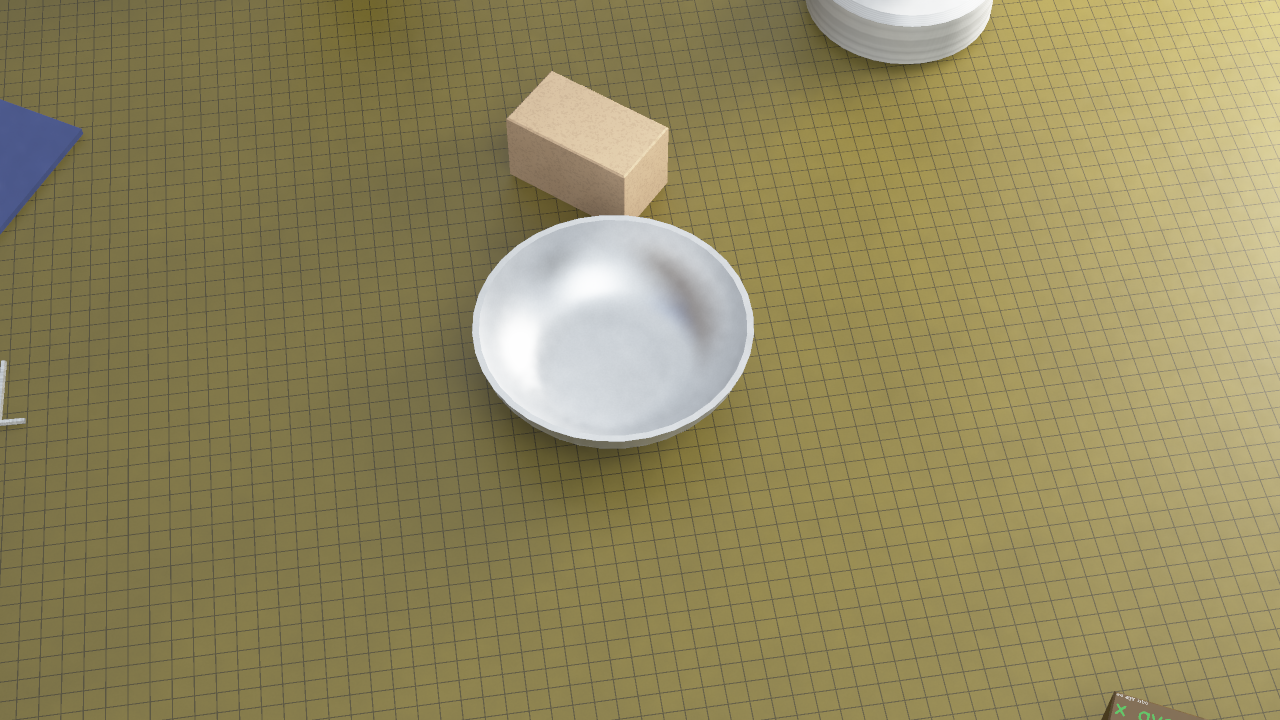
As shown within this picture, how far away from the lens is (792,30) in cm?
103.0

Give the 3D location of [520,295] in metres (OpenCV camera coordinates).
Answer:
(-0.056, -0.030, 0.903)

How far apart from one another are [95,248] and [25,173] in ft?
0.20

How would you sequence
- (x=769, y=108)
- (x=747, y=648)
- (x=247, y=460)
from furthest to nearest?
1. (x=769, y=108)
2. (x=247, y=460)
3. (x=747, y=648)

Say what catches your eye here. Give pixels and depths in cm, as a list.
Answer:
- box (587, 149): 92.5 cm

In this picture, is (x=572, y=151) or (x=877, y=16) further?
(x=877, y=16)

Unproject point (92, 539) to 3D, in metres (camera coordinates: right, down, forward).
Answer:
(-0.239, 0.078, 0.848)

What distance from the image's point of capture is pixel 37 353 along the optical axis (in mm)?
906

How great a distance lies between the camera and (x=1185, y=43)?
1.03 m

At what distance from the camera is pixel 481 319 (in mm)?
876

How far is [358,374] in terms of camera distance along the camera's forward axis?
900 millimetres

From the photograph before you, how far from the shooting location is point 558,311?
913 mm

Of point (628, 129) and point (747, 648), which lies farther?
point (628, 129)

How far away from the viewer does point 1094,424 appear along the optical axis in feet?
2.90

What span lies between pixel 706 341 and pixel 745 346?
0.121 feet

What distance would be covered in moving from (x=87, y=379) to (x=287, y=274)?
4.16 inches

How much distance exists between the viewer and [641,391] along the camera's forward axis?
0.89 meters

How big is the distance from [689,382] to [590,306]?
64mm
